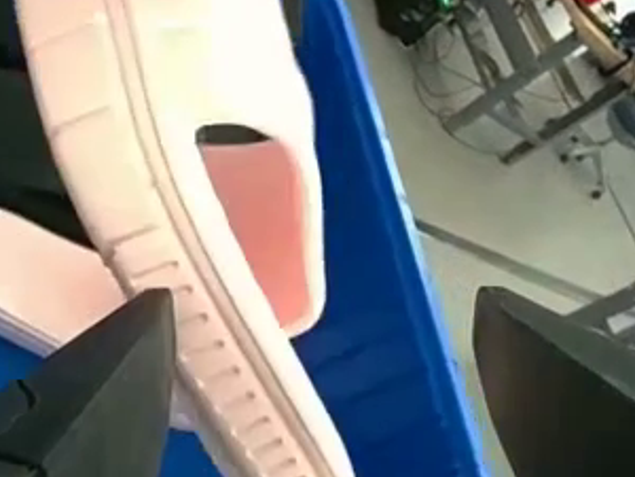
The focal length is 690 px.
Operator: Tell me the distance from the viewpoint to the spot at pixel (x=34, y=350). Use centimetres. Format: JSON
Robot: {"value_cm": 45.5}
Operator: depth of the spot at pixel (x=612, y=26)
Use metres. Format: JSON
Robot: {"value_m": 3.494}
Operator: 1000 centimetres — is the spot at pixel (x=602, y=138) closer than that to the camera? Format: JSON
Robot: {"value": true}
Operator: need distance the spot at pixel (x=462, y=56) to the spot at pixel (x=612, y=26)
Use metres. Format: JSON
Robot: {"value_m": 0.788}
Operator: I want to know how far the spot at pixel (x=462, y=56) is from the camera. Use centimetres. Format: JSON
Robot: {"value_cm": 391.6}
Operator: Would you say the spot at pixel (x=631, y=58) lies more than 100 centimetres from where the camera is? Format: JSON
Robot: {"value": true}
